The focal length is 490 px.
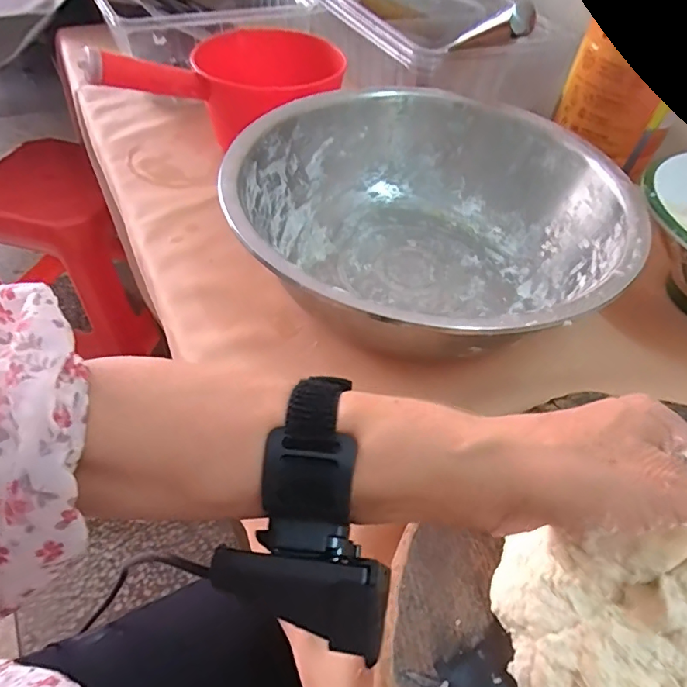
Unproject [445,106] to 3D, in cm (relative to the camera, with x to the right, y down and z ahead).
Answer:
(10.9, -25.4, 52.4)

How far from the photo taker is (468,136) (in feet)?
1.752

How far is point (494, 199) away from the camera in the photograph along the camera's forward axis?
1.786 ft

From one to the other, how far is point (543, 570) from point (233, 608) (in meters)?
0.286

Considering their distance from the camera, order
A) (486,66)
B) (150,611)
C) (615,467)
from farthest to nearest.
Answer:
(486,66), (150,611), (615,467)

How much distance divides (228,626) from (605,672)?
309mm

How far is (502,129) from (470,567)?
438 millimetres

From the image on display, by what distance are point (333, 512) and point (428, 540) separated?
10.9 centimetres

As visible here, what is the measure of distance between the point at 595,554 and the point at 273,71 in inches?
27.41

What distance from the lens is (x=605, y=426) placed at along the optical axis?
18.9 centimetres

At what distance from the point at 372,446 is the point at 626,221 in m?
0.323

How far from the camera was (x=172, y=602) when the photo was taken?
1.314 ft

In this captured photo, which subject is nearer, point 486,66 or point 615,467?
point 615,467

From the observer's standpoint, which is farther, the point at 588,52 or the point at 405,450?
the point at 588,52

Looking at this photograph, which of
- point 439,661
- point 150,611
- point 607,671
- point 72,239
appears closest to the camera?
point 607,671

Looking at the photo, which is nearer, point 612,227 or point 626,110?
point 612,227

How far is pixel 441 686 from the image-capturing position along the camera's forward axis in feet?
0.766

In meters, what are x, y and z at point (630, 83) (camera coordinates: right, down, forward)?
(0.293, -0.266, 0.500)

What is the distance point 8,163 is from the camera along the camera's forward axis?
98.6cm

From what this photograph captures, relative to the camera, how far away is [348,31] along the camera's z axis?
0.742m

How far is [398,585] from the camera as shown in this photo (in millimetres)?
264

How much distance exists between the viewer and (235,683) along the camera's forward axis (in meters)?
0.405

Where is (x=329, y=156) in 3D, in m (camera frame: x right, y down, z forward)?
(-0.016, -0.204, 0.531)
